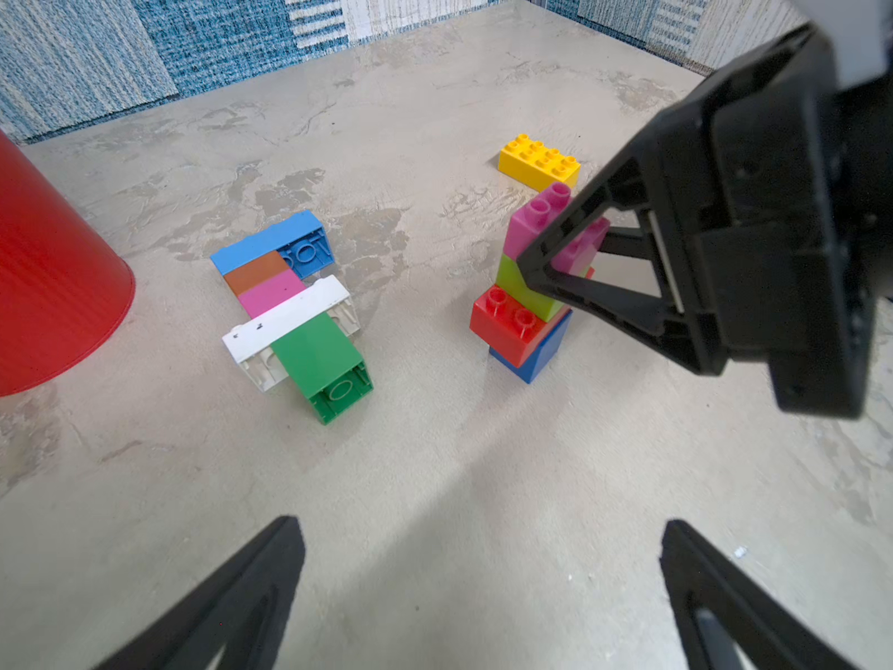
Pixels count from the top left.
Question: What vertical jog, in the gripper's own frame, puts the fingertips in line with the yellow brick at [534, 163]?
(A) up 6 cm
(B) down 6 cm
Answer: (A)

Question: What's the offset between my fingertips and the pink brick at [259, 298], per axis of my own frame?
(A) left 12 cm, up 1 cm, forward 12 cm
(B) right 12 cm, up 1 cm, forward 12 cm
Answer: (A)

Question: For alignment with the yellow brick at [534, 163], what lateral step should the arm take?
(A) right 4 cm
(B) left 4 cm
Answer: (A)

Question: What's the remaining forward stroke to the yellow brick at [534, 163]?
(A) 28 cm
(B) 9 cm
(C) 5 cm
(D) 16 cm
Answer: (A)

